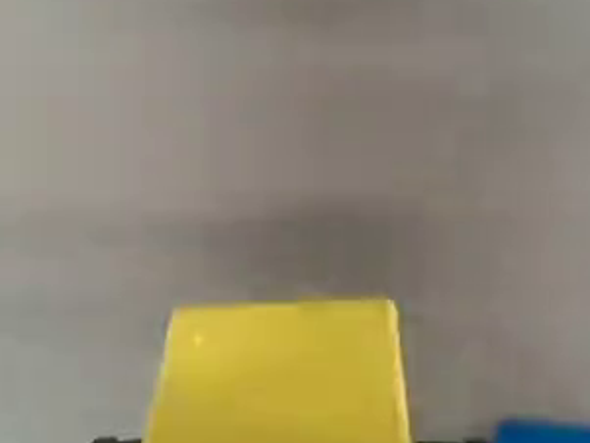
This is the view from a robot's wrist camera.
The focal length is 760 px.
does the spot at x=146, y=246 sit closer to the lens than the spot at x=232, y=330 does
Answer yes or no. no
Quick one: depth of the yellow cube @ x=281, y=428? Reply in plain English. The yellow cube @ x=281, y=428 has a depth from the camera of 129 millimetres.
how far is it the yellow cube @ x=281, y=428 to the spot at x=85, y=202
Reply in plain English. The direct distance between the yellow cube @ x=281, y=428 and the spot at x=85, y=202 works out to 174 millimetres.
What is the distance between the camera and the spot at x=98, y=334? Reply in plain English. Along the camera's viewing axis, the spot at x=98, y=334 is 309 millimetres out.
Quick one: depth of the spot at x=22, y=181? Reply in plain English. Relative to the camera, the spot at x=22, y=181 sits at a depth of 277 millimetres.
